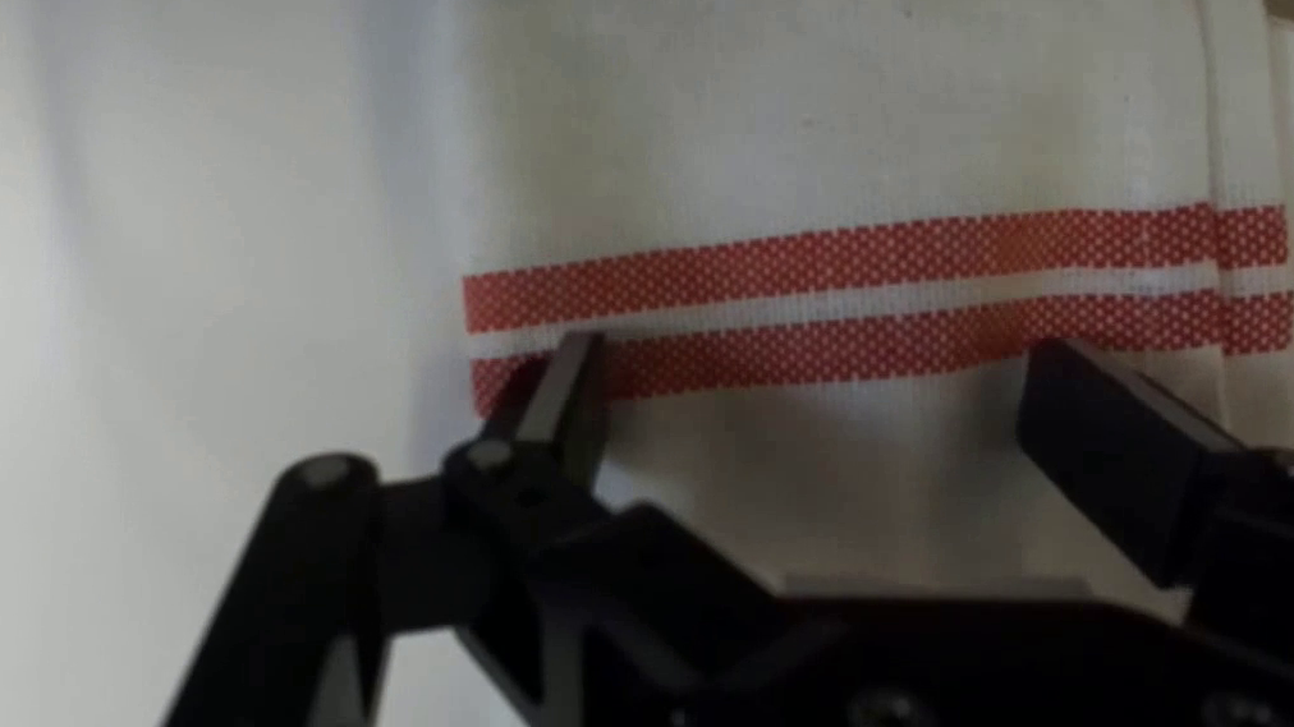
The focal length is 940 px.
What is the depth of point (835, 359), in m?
0.161
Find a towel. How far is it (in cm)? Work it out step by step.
Location: (852, 111)
Edge pixels: (448, 228), (1282, 188)
Size in pixels = sqrt((1282 - 448)**2 + (228 - 188)**2) = 835 px
True size ~ 14.4 cm
Distance = focal length * true size / size in pixels = 940 * 14.4 / 835 = 16.2 cm
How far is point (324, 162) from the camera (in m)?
0.163
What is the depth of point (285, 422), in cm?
16.3
